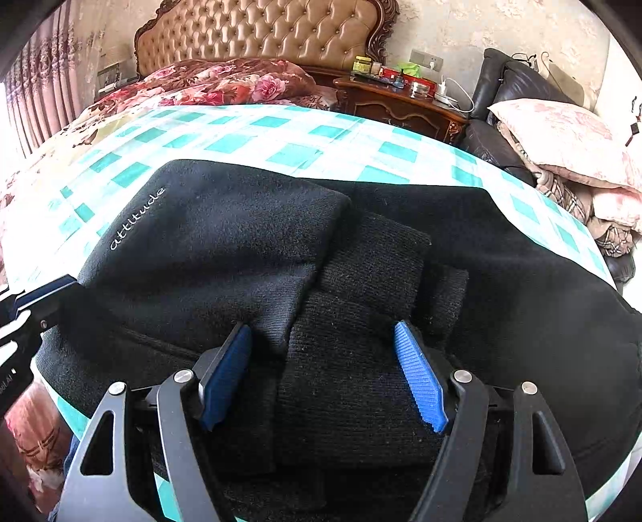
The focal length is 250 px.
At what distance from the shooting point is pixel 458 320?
5.64 inches

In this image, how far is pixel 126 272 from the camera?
0.119 m

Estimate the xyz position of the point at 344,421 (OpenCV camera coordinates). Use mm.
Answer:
(8, 62, 86)

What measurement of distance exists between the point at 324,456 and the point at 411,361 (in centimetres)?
5.2

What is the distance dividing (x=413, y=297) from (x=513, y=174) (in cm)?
63.6

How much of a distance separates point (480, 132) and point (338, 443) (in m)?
0.964

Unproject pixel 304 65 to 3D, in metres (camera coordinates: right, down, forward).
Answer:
(-0.116, -1.173, 1.101)

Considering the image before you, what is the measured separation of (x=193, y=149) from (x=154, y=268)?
273 millimetres

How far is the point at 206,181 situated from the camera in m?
0.162

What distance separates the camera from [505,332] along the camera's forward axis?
0.447 feet

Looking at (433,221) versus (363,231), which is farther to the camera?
(433,221)

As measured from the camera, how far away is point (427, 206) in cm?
20.6

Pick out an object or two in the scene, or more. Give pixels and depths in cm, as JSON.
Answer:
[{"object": "pants", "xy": [241, 241], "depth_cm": 13.2}]

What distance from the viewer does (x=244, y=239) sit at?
0.435ft

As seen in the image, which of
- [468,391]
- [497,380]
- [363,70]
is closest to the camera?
[468,391]

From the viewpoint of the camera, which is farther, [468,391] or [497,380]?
[497,380]

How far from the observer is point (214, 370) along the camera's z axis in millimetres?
74

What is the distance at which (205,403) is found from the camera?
2.40 inches
